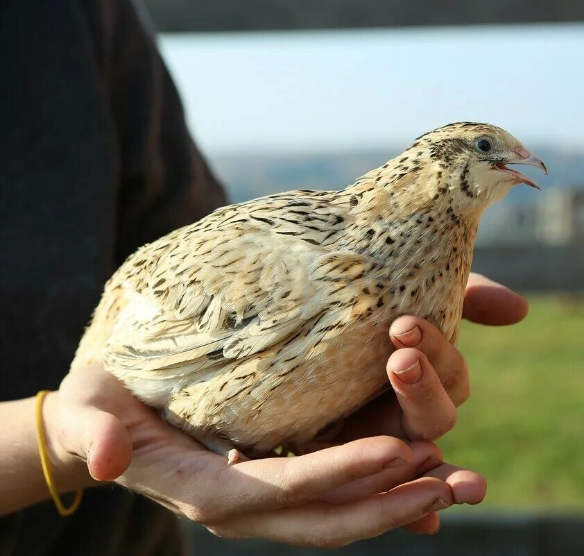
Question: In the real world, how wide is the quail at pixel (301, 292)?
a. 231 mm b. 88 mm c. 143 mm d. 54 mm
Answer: b.

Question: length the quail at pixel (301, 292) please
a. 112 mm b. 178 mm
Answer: b.

